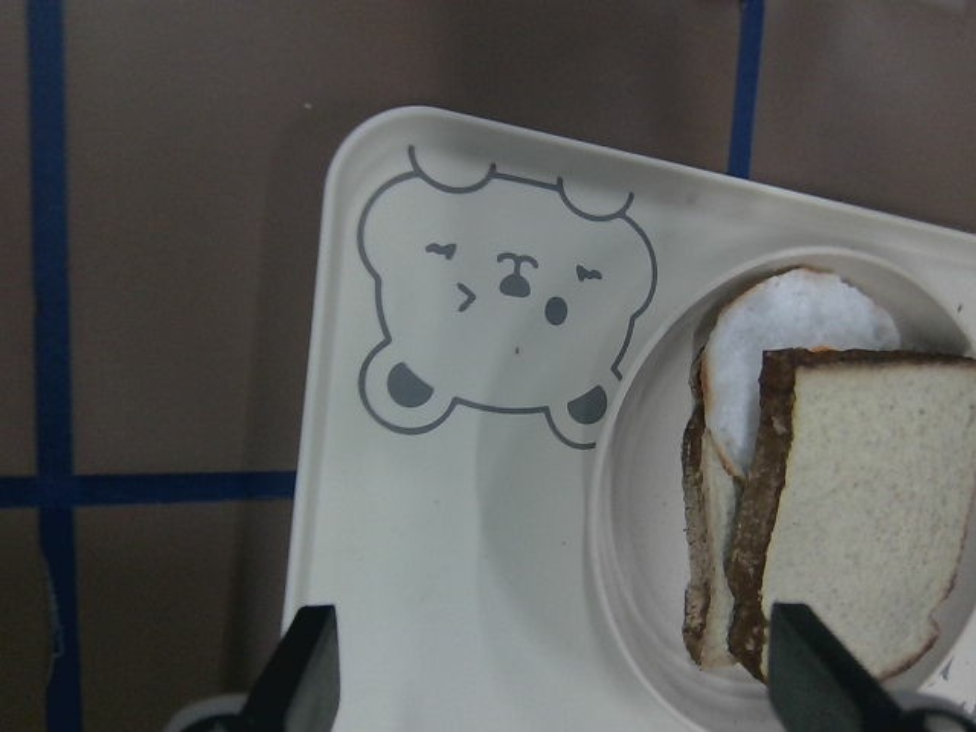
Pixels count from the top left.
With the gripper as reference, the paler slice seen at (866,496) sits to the right.
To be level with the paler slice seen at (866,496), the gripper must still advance 104 millimeters.
